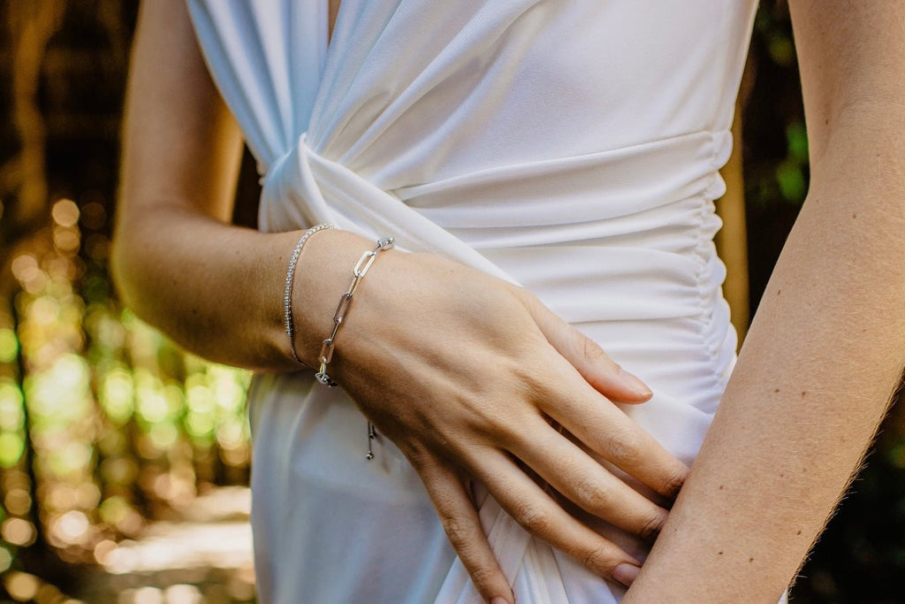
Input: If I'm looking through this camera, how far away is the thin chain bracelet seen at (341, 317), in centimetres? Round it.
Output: 48
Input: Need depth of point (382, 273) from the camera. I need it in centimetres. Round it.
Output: 48
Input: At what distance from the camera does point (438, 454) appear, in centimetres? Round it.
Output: 47
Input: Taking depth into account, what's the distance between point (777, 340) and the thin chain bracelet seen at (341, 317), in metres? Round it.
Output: 0.17
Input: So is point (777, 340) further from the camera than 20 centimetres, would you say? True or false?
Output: True
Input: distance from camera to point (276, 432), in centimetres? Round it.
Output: 56
